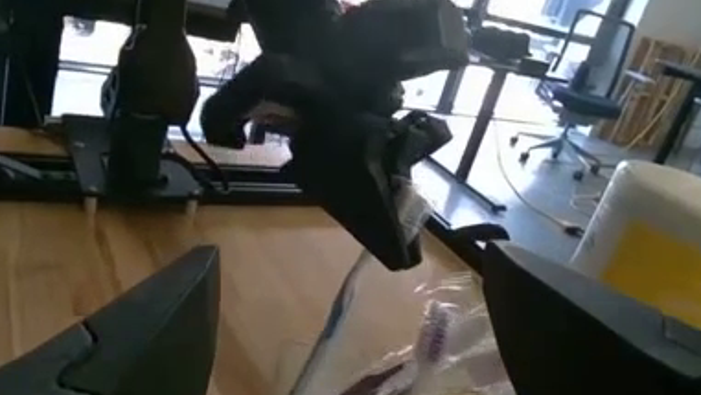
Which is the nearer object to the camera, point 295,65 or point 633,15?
point 295,65

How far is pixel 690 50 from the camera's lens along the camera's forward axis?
16.185ft

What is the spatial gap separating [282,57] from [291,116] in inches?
1.20

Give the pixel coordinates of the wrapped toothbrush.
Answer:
(344, 318)

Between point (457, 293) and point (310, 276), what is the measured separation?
0.168 m

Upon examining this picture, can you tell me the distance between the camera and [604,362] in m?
0.075

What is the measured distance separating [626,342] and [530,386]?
25 millimetres

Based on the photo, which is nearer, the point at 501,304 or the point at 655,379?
the point at 655,379

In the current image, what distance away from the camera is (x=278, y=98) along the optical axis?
0.946 ft

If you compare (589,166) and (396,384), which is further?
(589,166)

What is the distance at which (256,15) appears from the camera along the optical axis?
1.113 ft

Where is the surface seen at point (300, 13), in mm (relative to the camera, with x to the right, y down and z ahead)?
(-28, -103, 328)

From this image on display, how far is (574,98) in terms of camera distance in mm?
4135

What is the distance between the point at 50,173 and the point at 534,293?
1.948 feet

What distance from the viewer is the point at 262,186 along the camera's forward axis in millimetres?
726

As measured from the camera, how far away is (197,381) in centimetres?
8.9

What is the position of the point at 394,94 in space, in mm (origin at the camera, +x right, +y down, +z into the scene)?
(25, -60, 344)

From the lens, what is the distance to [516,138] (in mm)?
4298
